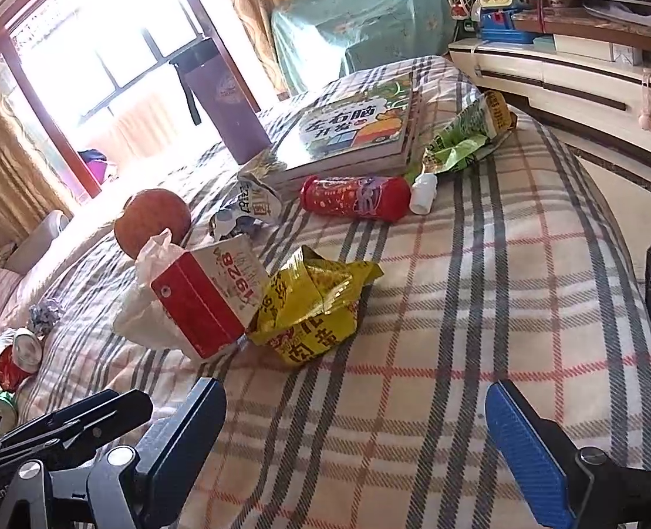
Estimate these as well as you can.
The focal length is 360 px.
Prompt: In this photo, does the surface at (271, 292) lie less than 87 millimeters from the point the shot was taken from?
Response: no

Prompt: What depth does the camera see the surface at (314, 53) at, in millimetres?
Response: 1660 millimeters

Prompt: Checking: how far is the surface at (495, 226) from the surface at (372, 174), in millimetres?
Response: 131 millimeters

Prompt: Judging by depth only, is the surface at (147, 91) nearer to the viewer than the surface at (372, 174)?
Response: no

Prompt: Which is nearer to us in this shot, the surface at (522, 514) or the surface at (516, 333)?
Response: the surface at (522, 514)

